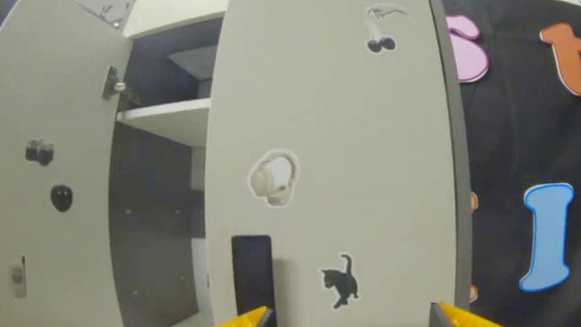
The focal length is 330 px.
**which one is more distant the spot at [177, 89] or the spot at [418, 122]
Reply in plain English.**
Comparing how far the spot at [177, 89] and the spot at [418, 122] are from the camera, the farther is the spot at [177, 89].

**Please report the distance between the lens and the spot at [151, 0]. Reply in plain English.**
The range from the camera to the spot at [151, 0] is 49.1 cm.

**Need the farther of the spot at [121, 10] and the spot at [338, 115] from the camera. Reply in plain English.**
Of the pair the spot at [121, 10] and the spot at [338, 115], the one farther out is the spot at [121, 10].

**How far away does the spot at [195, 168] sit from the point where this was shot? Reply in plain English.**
Relative to the camera, the spot at [195, 168] sits at a depth of 69.5 cm.

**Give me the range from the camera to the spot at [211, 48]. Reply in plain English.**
The distance from the camera to the spot at [211, 48] comes out to 56.2 cm.

